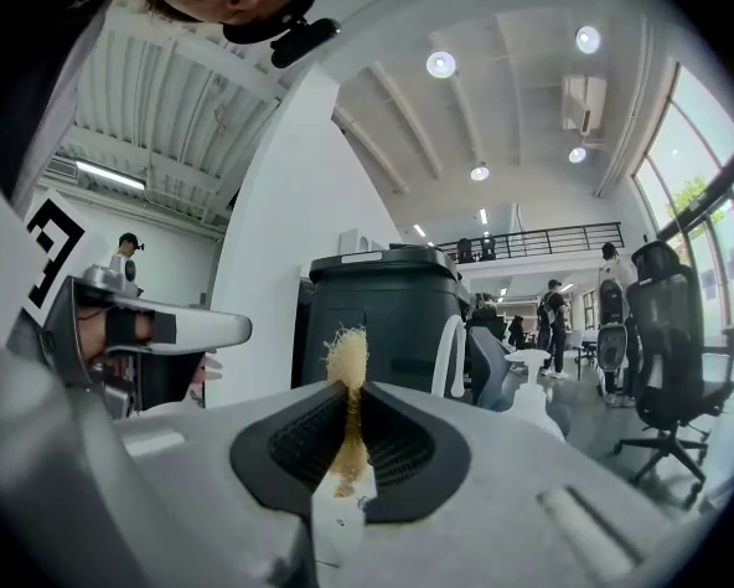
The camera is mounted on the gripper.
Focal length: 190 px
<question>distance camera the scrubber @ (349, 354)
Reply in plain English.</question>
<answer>Along the camera's viewing axis, the scrubber @ (349, 354) is 0.4 feet out.</answer>
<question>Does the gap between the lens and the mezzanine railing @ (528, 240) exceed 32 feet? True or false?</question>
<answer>False.</answer>
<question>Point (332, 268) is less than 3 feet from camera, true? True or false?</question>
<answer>True.</answer>
